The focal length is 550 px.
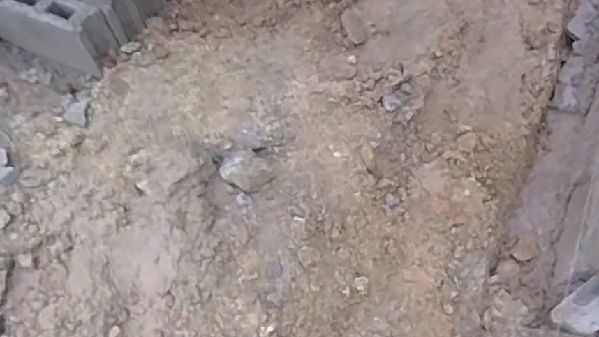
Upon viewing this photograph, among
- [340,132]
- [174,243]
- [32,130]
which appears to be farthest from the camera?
[32,130]

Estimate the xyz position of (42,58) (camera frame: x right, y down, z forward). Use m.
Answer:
(-0.816, -0.351, 1.808)

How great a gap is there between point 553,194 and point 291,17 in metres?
0.961

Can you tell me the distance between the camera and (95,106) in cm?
162.5

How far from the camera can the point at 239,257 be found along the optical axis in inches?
49.30

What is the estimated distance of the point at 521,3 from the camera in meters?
1.806

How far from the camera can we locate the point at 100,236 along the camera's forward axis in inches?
51.74

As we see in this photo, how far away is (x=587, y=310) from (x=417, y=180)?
49.8cm

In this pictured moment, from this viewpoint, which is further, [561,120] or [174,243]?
[561,120]

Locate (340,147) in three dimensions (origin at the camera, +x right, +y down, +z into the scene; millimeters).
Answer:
(107, -54, 1413)

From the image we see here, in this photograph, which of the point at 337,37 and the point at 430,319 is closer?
the point at 430,319

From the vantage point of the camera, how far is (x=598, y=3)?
193.6 cm

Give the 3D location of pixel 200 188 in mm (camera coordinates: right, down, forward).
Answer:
(-230, 45, 1314)

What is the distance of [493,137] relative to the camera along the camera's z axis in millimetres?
1518

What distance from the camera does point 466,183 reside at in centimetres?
143.3

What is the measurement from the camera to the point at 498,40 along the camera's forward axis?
1.686 m

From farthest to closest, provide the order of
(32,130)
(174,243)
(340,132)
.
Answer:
(32,130) → (340,132) → (174,243)

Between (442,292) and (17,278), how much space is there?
3.343 ft

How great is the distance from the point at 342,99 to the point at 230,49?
40.7 centimetres

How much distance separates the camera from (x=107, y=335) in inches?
47.92

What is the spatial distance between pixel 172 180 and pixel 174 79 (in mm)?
432

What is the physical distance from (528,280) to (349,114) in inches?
25.81

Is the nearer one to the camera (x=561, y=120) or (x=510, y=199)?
(x=510, y=199)
